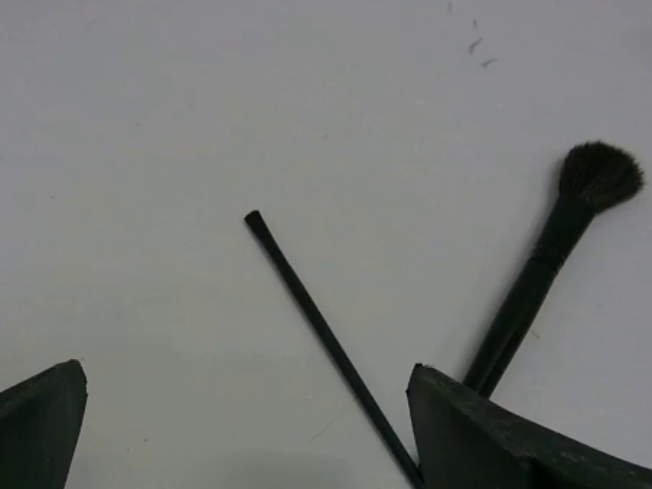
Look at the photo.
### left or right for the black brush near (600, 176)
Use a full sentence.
Horizontally, the black brush near (600, 176) is offset from the gripper to the right.

